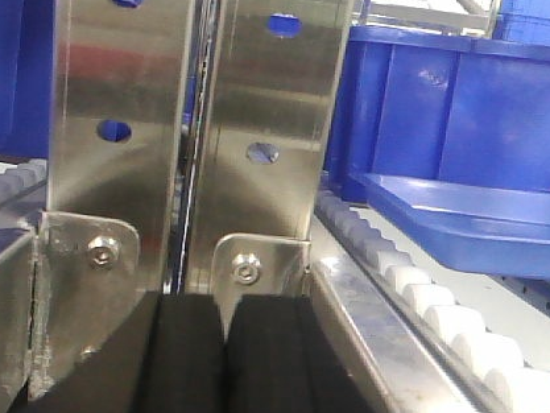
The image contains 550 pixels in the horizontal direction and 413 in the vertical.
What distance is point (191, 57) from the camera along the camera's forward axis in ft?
0.805

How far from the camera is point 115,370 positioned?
0.285 ft

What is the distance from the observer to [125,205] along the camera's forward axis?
226 mm

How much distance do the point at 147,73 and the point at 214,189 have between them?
4.7cm

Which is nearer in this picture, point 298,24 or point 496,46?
point 298,24

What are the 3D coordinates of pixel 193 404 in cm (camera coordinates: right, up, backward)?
(-1.0, -2.5, -8.2)

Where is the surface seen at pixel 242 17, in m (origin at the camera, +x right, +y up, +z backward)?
(-0.012, 0.066, -0.227)

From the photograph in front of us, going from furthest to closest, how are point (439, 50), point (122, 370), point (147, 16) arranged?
point (439, 50), point (147, 16), point (122, 370)

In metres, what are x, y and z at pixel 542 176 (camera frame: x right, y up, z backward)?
(0.269, 0.031, -0.695)

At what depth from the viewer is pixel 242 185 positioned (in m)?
0.238

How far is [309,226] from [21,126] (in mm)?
348

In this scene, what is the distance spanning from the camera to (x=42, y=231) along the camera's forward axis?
0.258 metres

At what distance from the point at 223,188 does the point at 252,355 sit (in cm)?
14.3

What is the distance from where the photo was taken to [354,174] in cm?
63.1

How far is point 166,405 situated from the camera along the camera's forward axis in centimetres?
8.1

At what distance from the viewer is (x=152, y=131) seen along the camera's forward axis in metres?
0.224

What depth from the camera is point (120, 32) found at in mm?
224

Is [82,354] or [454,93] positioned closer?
[82,354]

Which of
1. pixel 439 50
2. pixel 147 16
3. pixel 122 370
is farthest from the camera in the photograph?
pixel 439 50

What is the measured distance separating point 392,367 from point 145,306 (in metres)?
0.088

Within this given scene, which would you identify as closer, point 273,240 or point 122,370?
point 122,370

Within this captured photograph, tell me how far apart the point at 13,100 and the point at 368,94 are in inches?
13.06

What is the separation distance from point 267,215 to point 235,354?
16.7cm
